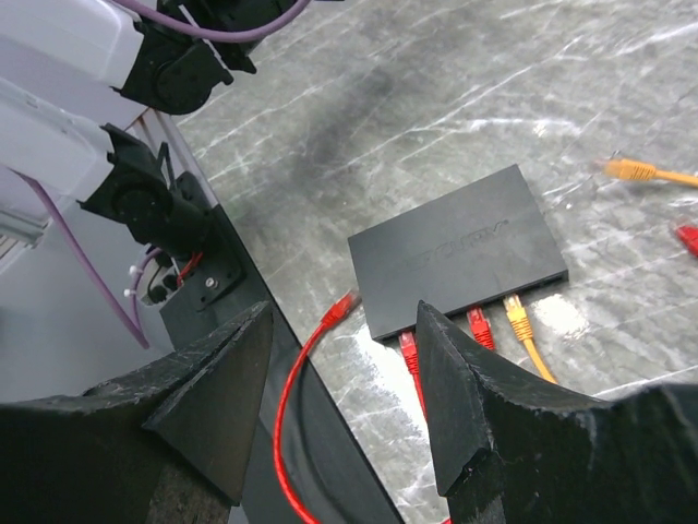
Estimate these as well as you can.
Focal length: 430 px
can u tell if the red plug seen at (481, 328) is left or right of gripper right
